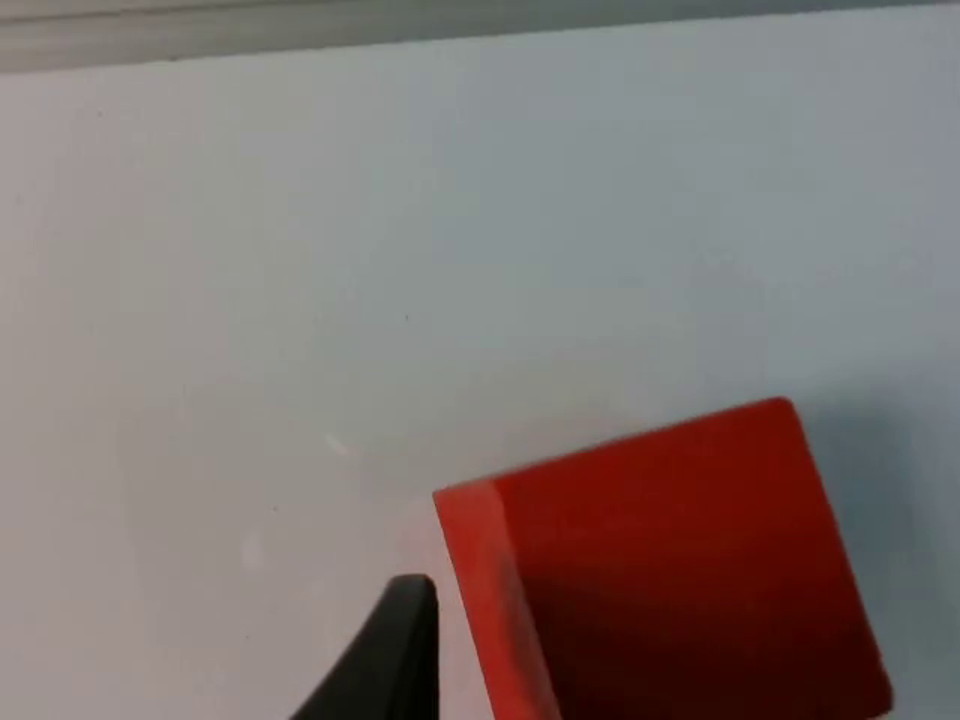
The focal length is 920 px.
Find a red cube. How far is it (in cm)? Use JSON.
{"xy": [659, 564], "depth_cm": 13.3}
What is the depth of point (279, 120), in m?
0.187
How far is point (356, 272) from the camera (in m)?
0.185
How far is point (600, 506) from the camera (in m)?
0.133
